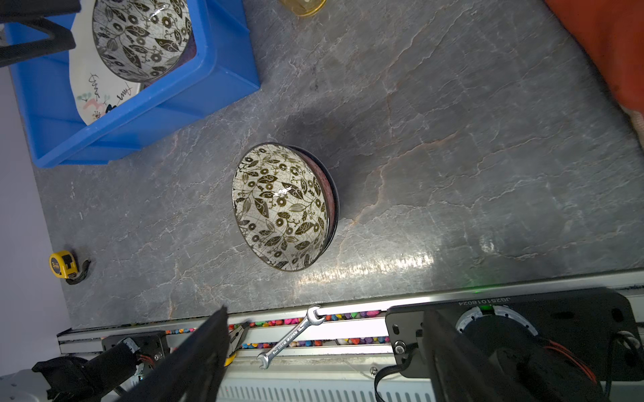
depth from camera for the bowl near (282,207)
In inches, please. Number only.
=> 10.5
Camera-to-surface at (358,217) range, in inches? Number only.
=> 10.3
I want to know how far the surface at (149,197) is from the camera. In inches, please. Number only.
=> 15.6
Please determine whether the surface at (510,159) is closer to the camera than the surface at (361,62). (yes/no)
=> yes
Tell me the distance from the viewpoint to the surface at (279,133). In inches, please. Number only.
=> 11.5
At what distance from the camera does the surface at (366,72) appear, in inches? Number only.
=> 9.7
